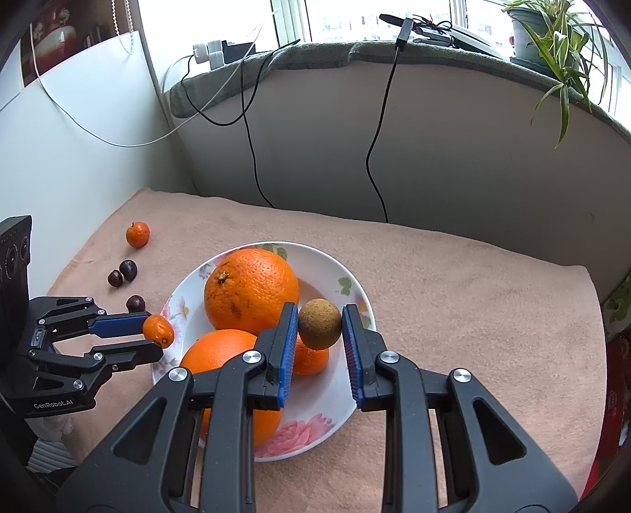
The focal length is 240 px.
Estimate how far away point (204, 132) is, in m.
0.44
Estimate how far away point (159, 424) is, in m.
0.05
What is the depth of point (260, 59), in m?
0.29
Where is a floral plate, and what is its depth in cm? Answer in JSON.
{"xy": [320, 403], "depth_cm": 13.0}
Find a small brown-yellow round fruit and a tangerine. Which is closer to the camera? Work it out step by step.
Small brown-yellow round fruit: pixel (318, 317), depth ≈ 12.0 cm
Tangerine: pixel (246, 293), depth ≈ 14.8 cm
Comparison: 12.0 < 14.8
Closer to the camera: small brown-yellow round fruit
